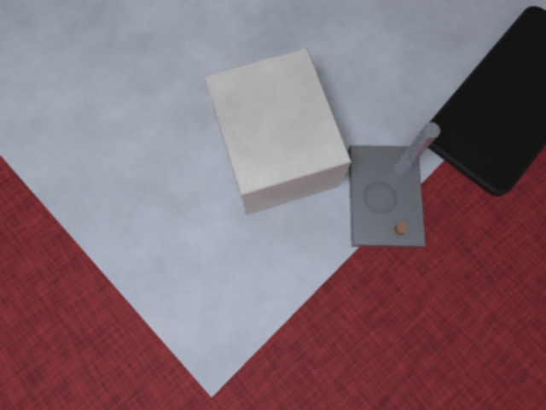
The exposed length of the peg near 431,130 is 59 millimeters.
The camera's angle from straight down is 15°.
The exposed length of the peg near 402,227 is 7 millimeters.
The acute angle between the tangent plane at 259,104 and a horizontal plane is 0°.
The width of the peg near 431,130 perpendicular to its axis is 9 millimeters.
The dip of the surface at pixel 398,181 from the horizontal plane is 0°.
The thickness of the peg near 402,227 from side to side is 7 millimeters.
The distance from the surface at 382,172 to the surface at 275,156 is 82 millimeters.
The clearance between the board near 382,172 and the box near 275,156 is 7 millimeters.
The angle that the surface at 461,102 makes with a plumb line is 90°.
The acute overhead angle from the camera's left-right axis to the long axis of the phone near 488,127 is 49°.
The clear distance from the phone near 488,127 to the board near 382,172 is 8 millimeters.
